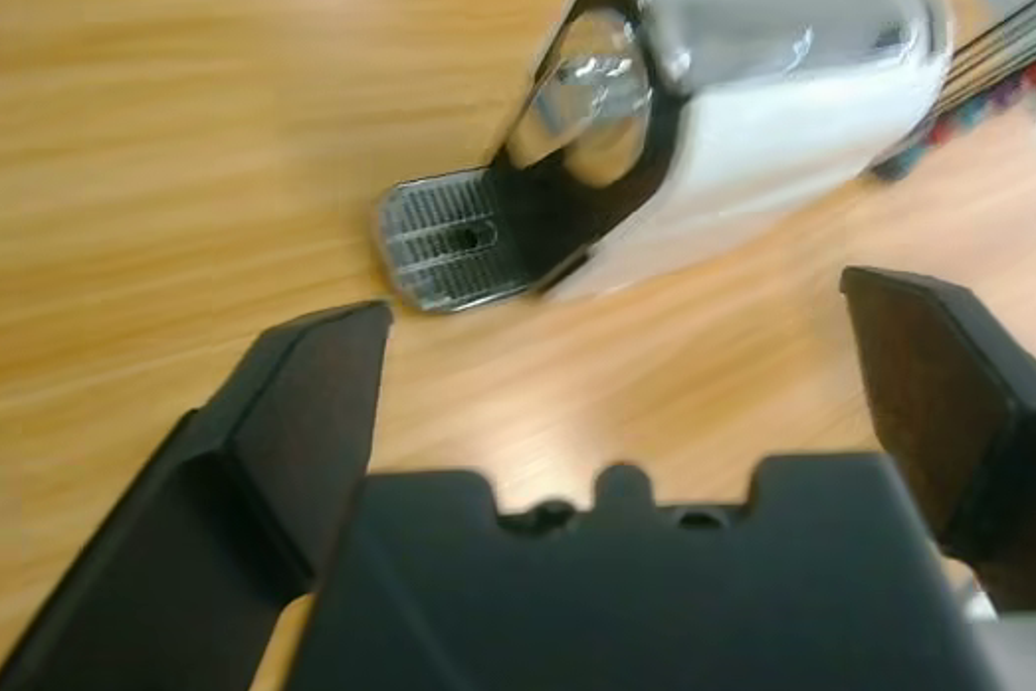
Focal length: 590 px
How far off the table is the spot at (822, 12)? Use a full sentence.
The spot at (822, 12) is 221 mm above the table.
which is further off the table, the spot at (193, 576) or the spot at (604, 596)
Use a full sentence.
The one that's higher is the spot at (604, 596).
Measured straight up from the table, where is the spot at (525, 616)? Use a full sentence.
The spot at (525, 616) is 318 mm above the table.
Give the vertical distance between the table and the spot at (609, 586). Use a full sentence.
The spot at (609, 586) is 320 mm above the table.
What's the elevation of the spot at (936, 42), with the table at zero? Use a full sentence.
Relative to the table, the height of the spot at (936, 42) is 220 mm.
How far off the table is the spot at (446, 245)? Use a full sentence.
Measured up from the table, the spot at (446, 245) is at 27 mm.
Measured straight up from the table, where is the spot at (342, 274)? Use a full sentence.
The spot at (342, 274) is 0 mm above the table.
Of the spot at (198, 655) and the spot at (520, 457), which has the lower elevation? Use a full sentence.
The one that's lower is the spot at (520, 457).
